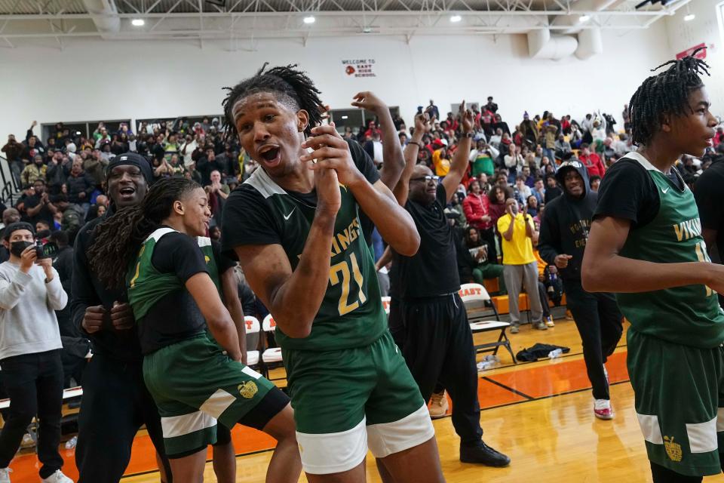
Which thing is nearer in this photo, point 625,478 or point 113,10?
point 625,478

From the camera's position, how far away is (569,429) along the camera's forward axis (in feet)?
14.6

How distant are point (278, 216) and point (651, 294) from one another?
1.43 meters

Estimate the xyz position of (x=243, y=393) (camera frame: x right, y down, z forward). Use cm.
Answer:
(-53, 68, 253)

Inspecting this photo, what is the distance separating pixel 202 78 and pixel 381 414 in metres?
20.2

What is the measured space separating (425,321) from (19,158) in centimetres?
1548

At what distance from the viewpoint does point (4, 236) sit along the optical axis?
462 cm

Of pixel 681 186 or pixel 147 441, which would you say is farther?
pixel 147 441

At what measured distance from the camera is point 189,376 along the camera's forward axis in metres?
2.50

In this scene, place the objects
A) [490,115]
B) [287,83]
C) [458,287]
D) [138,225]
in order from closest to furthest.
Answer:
[287,83] < [138,225] < [458,287] < [490,115]

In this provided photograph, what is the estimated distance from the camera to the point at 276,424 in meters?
2.52

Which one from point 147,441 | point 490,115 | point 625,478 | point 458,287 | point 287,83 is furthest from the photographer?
point 490,115

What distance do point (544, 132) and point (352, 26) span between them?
791 centimetres

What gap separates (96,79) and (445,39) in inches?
512

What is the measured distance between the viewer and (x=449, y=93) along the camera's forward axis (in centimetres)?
2217

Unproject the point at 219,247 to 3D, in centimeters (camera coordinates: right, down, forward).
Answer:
(-80, 3, 316)

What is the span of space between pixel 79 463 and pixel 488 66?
22.4 meters

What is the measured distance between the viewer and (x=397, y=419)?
186cm

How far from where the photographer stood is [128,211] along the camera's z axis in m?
2.80

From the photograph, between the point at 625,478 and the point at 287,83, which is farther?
the point at 625,478

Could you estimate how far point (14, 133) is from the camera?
18672 mm

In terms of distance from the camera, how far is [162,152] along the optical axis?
13.7 metres

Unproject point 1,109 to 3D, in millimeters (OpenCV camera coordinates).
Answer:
(-11947, -4382, 18625)
